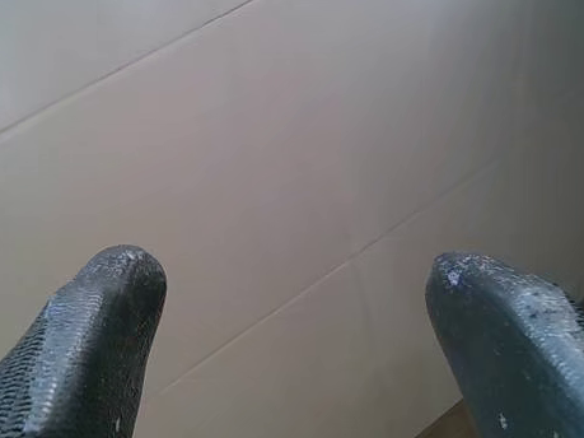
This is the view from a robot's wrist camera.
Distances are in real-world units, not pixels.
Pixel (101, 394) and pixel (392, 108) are 0.36 m apart.
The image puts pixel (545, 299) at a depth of 0.07 m.
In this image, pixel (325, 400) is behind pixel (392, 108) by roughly 0.19 m.
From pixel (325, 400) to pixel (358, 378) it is 0.05 m.
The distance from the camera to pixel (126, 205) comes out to 0.30 m.
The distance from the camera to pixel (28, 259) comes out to 0.28 m.
